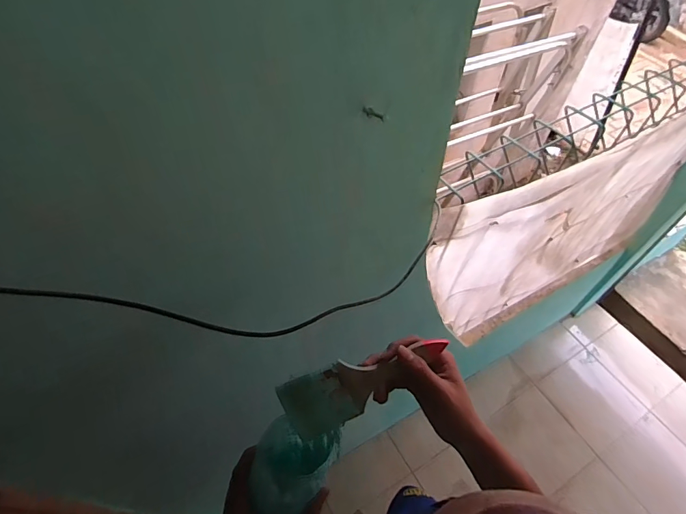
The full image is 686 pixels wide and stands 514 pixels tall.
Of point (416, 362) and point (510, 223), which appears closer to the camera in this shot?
point (416, 362)

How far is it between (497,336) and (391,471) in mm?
820

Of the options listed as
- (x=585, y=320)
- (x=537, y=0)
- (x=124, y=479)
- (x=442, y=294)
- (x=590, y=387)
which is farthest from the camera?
(x=585, y=320)

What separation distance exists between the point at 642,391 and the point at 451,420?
7.140 ft

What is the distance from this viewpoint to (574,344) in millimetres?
2177

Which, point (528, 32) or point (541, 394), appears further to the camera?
point (541, 394)

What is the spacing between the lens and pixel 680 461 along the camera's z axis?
1.802m

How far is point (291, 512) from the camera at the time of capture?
403 millimetres

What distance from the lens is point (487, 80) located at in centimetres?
208.8

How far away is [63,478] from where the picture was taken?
66.4 cm

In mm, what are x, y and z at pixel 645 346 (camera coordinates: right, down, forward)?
(1558, 459, 2087)

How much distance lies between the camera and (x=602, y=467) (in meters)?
1.739

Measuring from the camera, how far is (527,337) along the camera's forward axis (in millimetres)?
2034

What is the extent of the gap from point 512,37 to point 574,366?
166.2 centimetres

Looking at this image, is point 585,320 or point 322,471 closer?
point 322,471

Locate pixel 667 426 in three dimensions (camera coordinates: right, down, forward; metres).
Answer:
(1.490, 0.781, 1.861)

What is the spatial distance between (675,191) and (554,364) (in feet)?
3.480

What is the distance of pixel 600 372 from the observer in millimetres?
2048

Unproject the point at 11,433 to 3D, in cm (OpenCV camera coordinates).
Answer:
(-46.6, 24.9, 57.0)

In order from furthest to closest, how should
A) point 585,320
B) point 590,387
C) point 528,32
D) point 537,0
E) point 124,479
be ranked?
1. point 585,320
2. point 590,387
3. point 537,0
4. point 528,32
5. point 124,479

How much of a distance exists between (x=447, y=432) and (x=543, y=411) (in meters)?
1.739

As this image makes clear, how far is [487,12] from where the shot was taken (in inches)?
70.64

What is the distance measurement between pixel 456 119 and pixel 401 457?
5.880 ft
